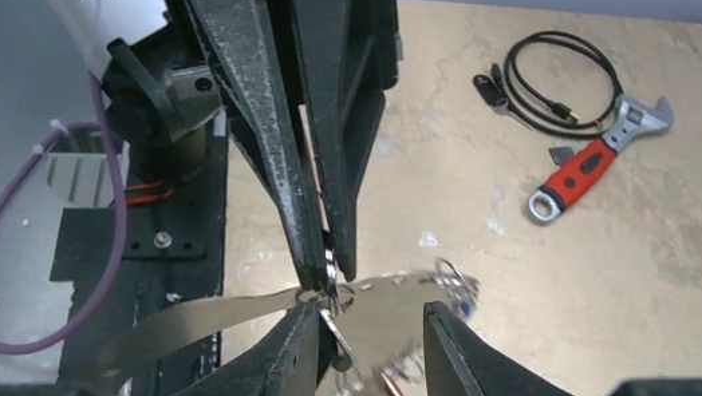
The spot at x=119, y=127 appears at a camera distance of 0.438 m.
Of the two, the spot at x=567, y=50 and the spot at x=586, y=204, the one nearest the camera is the spot at x=586, y=204.
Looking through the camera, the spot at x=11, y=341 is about 0.429 m away.
